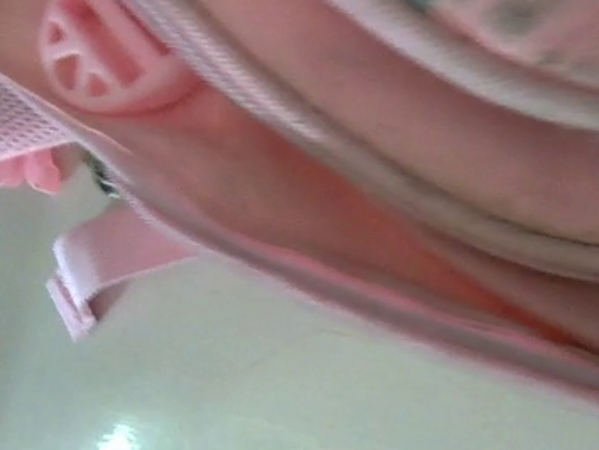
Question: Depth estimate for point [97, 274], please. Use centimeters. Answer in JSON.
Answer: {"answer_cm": 22.2}

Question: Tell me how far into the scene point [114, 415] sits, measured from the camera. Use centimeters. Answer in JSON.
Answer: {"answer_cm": 23.4}

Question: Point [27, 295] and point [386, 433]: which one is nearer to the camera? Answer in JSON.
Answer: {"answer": "point [386, 433]"}

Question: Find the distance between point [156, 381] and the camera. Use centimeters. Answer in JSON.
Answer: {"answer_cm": 22.6}

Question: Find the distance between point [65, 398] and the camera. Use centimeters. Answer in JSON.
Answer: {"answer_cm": 24.4}

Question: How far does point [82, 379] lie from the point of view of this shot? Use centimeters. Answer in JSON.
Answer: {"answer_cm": 24.0}

